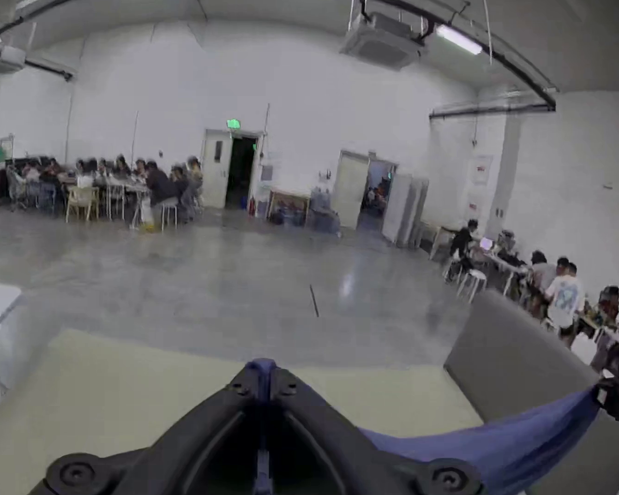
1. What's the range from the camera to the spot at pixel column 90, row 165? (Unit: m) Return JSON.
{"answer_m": 3.48}
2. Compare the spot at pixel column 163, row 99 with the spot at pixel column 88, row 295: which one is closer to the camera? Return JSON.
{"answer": "spot at pixel column 88, row 295"}
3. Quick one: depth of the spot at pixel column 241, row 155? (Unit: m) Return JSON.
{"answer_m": 6.50}
